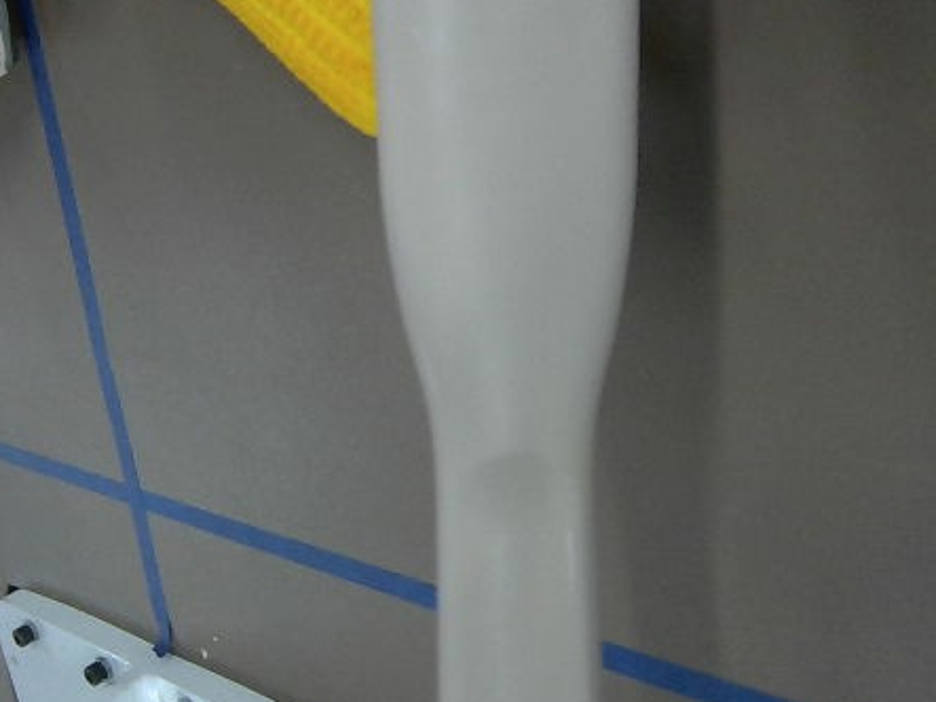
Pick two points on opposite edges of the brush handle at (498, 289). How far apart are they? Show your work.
Real span ~ 2.8 cm
Opposite edges: (398, 289), (620, 289)
Span in the image = 620 - 398 = 222 px
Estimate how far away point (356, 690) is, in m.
0.369
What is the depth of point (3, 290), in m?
0.434
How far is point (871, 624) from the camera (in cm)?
23.7
